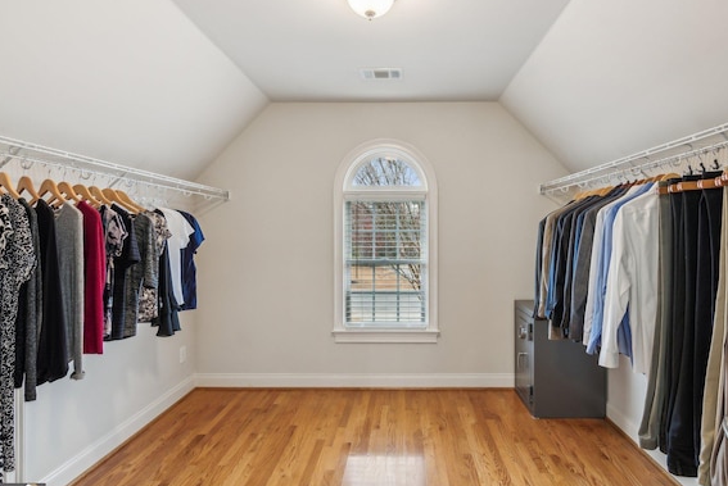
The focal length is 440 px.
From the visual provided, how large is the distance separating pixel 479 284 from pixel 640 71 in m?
2.11

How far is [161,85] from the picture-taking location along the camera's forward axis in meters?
2.58

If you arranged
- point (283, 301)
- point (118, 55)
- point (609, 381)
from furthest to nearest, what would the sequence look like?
point (283, 301) > point (609, 381) > point (118, 55)

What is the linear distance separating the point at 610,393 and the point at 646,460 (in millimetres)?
651

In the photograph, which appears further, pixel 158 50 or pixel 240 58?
pixel 240 58

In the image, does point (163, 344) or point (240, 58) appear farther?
point (163, 344)

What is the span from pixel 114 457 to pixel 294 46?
276 cm

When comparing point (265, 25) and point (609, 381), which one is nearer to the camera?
point (265, 25)

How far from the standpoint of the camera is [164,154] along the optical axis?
3.24 meters

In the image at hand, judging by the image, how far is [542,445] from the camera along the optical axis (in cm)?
282

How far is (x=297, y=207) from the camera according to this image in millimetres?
3918

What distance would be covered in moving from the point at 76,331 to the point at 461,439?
2.30 meters

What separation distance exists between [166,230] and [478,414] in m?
2.53

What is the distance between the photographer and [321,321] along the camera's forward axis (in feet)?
12.9

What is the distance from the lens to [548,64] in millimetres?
2737

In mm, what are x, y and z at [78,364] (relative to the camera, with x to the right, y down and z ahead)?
(-1246, 533, 1982)

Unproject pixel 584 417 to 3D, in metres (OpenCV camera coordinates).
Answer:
(1.62, 1.28, 3.23)

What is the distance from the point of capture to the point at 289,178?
3918 millimetres

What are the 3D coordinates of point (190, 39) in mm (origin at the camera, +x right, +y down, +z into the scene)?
(-968, -1143, 2493)

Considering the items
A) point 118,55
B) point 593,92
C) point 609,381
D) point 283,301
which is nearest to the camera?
point 118,55

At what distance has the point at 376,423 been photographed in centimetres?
318

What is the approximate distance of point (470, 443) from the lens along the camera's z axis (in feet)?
9.38

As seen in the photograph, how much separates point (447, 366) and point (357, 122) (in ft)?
7.47
